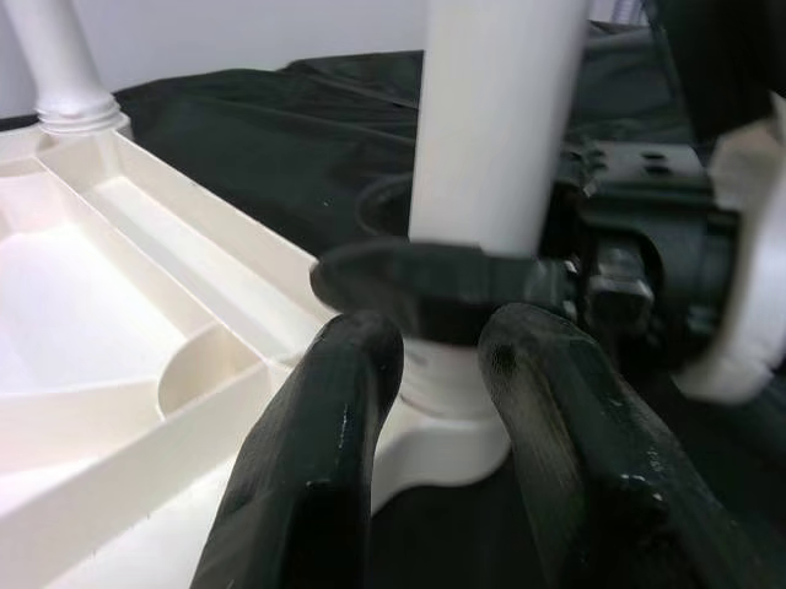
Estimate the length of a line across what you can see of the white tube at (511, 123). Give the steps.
Physical size ≈ 3.6 cm
Endpoints: (420, 115), (563, 129)
Size in the image = sqrt((563 - 420)^2 + (129 - 115)^2) = 144 px
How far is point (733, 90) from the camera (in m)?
0.106
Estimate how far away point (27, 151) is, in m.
0.331
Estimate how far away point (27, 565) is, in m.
0.122
